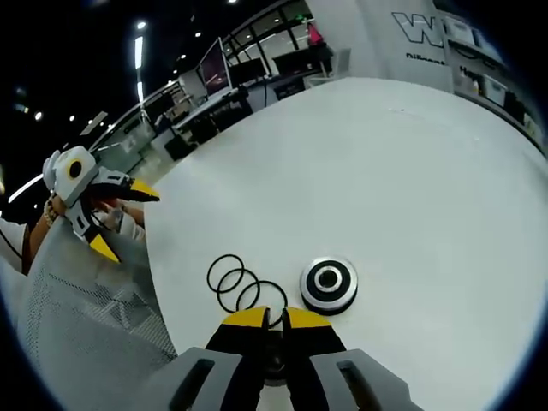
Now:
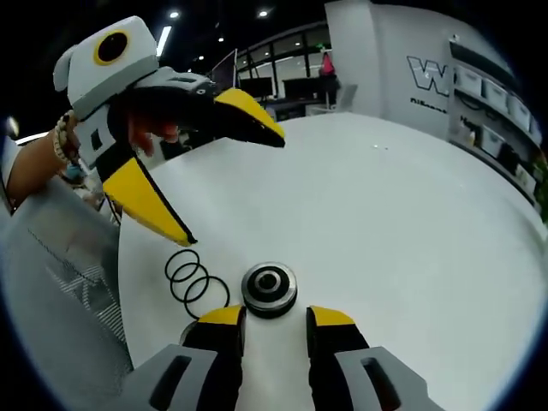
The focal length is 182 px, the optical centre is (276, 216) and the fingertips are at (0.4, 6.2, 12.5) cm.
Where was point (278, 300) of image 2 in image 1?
[342, 298]
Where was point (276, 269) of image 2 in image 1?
[335, 263]
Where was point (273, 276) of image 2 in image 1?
[333, 271]
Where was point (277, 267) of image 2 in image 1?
[335, 261]
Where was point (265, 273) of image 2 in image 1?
[324, 270]
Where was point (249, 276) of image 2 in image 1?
[307, 276]
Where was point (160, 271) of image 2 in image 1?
[203, 283]
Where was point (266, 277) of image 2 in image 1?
[326, 274]
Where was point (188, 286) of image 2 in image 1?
[238, 295]
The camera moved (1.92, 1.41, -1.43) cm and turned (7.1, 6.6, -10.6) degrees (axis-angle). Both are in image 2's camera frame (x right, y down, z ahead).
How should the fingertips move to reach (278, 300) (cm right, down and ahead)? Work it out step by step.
Match in image 1: (342, 298)
Lens distortion: too large to triangulate
Depth ≈ 11.7 cm
Right of the camera ≈ 0.2 cm
Down from the camera ≈ 5.9 cm
From the fingertips = (right, down, depth) - fingertips = (0.2, 5.9, 11.7) - (0.4, 6.2, 12.5) = (-0.2, -0.3, -0.8) cm
Between the fingers? yes
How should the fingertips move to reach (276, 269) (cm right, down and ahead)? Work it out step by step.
Match in image 1: (335, 263)
Lens distortion: too large to triangulate
Depth ≈ 13.7 cm
Right of the camera = (x - centre x) × depth / focal length = (276 - 276) × 13.7 / 182 = 0.0 cm
Down from the camera = (y - centre y) × depth / focal length = (269 - 216) × 13.7 / 182 = 4.0 cm
From the fingertips = (right, down, depth) - fingertips = (0.0, 4.0, 13.7) - (0.4, 6.2, 12.5) = (-0.4, -2.2, 1.2) cm
Between the fingers? no
